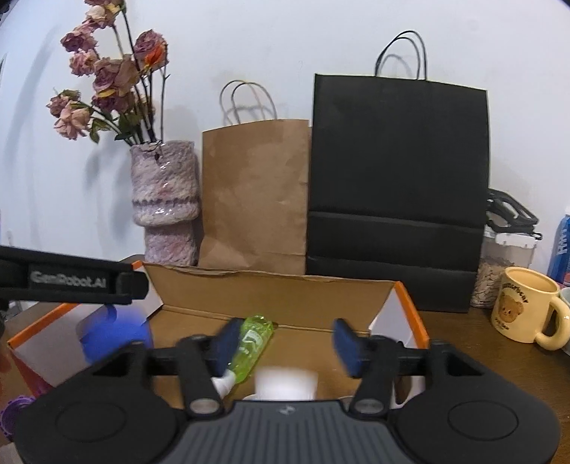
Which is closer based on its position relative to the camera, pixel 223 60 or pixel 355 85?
pixel 355 85

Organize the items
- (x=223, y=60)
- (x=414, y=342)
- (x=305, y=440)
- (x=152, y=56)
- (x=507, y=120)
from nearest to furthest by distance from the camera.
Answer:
1. (x=305, y=440)
2. (x=414, y=342)
3. (x=152, y=56)
4. (x=507, y=120)
5. (x=223, y=60)

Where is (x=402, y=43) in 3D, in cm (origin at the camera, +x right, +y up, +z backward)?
(20.7, 34.6, -38.6)

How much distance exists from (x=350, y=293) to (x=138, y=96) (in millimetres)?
478

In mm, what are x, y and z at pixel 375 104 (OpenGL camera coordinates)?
(120, 175, -339)

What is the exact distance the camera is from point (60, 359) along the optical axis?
18.2 cm

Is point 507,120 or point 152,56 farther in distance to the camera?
point 507,120

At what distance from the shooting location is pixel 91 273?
0.09 m

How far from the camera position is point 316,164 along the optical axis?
375 millimetres

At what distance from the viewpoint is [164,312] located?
0.35 m

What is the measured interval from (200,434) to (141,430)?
0.041 feet

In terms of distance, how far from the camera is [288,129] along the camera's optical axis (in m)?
0.43

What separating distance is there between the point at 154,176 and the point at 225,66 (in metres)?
0.26

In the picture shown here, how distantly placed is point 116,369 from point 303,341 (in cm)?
25.4

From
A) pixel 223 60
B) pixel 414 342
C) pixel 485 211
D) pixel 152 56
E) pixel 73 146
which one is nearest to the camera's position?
pixel 414 342

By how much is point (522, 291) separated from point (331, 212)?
286 mm

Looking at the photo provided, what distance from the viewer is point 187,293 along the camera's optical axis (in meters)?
0.34

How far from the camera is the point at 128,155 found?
60.0cm

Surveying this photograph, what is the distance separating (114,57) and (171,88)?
25.9 centimetres

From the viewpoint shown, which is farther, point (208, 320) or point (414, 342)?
point (208, 320)

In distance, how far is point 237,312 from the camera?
0.34 metres

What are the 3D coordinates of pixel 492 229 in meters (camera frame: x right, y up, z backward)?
(0.291, 0.011, -0.314)

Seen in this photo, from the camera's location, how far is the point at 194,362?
0.240 feet
